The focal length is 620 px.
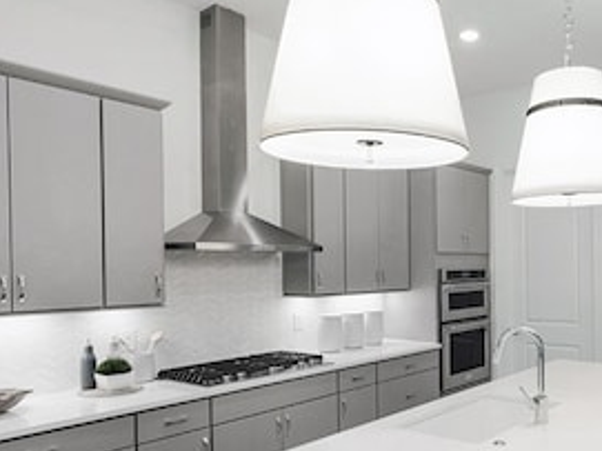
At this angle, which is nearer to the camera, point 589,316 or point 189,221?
point 189,221

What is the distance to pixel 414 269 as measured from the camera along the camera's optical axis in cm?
492

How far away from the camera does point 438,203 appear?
489 centimetres

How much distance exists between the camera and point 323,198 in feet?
14.3

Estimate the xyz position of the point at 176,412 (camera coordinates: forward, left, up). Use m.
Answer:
(3.12, 0.56, -0.90)

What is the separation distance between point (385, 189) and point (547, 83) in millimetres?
2820

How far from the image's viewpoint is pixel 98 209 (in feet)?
11.0

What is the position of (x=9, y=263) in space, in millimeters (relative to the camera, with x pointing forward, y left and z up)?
(3040, 1176, -188)

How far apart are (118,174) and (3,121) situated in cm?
52

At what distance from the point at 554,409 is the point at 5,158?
2.54m

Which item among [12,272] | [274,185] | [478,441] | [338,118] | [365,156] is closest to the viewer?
[338,118]

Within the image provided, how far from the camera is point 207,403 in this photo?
3234 millimetres

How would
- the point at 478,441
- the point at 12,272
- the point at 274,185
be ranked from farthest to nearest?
the point at 274,185, the point at 12,272, the point at 478,441

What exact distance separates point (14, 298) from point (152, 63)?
5.29 ft

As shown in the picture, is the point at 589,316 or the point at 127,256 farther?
the point at 589,316

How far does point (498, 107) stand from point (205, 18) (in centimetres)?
259

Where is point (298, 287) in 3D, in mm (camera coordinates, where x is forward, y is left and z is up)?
(4303, -12, -426)

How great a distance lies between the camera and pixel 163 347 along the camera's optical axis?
3.79 meters

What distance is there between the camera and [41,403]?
3.17 meters

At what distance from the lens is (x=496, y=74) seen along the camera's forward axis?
5.02 meters

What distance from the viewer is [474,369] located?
4971mm

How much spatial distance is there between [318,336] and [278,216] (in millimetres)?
857

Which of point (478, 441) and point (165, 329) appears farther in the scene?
point (165, 329)
